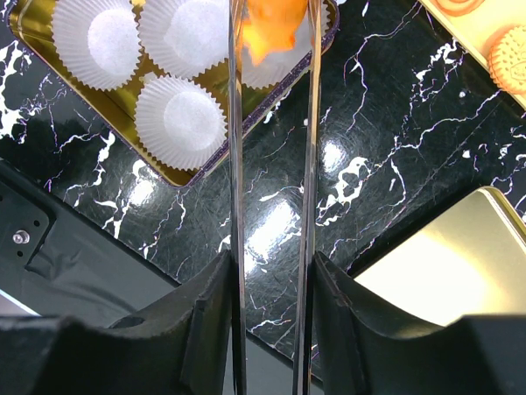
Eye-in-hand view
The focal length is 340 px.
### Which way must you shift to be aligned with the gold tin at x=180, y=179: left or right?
Left

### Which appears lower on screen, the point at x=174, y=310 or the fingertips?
The point at x=174, y=310

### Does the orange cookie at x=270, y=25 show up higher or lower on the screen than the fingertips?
Higher

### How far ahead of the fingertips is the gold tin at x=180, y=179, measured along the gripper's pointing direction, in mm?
118 mm

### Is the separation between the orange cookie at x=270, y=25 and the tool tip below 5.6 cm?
No

